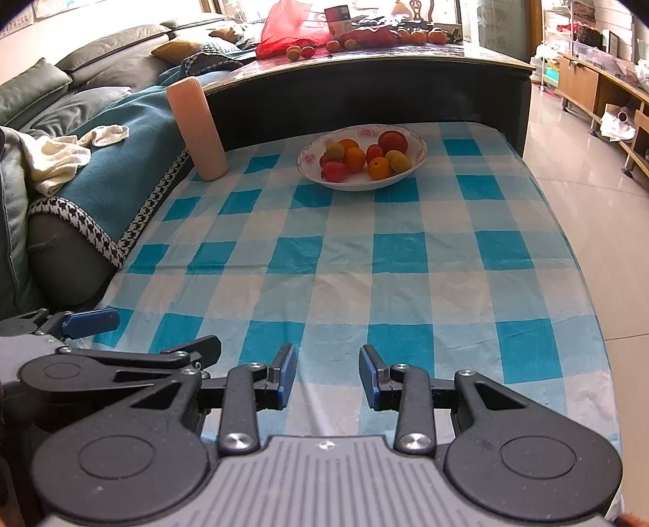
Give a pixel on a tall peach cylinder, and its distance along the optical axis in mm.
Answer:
(198,129), 413 mm

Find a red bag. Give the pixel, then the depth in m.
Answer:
[290,28], 0.662 m

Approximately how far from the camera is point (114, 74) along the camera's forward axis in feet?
2.736

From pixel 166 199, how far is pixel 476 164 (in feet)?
1.687

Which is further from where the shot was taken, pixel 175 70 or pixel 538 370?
pixel 175 70

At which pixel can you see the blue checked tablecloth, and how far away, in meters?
(348, 259), 0.311 meters

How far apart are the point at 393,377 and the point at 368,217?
0.893 feet

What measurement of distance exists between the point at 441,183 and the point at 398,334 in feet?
0.753

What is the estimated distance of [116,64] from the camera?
2.796ft

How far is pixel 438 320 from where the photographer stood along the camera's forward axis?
9.67 inches

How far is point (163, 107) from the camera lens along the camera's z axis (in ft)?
1.524

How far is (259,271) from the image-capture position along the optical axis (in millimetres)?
324

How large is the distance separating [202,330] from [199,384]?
22.0 cm

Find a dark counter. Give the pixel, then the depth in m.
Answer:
(365, 68), 0.399 m

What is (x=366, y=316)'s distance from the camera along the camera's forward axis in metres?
0.263

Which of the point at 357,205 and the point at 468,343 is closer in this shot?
the point at 468,343

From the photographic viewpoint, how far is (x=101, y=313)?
190 millimetres

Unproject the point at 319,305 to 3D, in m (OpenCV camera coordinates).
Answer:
(-0.006, 0.022, 0.281)

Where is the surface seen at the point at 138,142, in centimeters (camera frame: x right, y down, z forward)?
(-31.2, -23.1, 39.3)

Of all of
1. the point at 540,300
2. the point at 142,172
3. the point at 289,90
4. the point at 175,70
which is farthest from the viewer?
the point at 175,70

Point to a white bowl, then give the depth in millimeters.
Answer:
(417, 140), 389 millimeters

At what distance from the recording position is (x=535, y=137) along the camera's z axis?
101.5 cm
